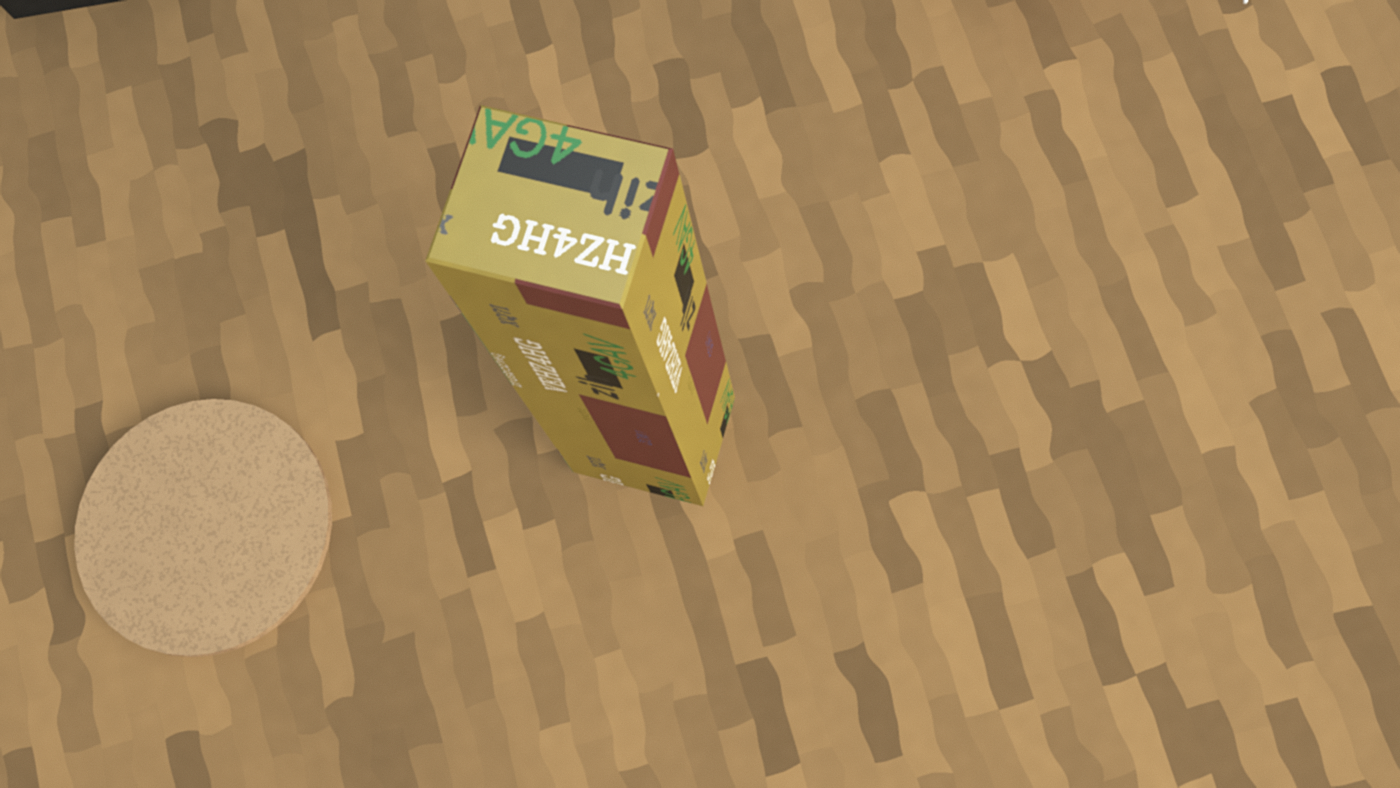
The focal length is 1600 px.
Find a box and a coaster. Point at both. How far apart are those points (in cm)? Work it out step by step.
Box: at (590, 297), depth ≈ 34.2 cm
Coaster: at (203, 528), depth ≈ 53.5 cm
Gap in the image plane ≈ 15.7 cm
Depth gap = 53.5 − 34.2 = 19.3 cm
Distance = √(gap in the image plane² + depth gap²) = √(15.7² + 19.3²) = 24.9 cm
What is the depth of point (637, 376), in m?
0.390
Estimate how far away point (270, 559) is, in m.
0.530
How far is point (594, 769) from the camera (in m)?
0.505
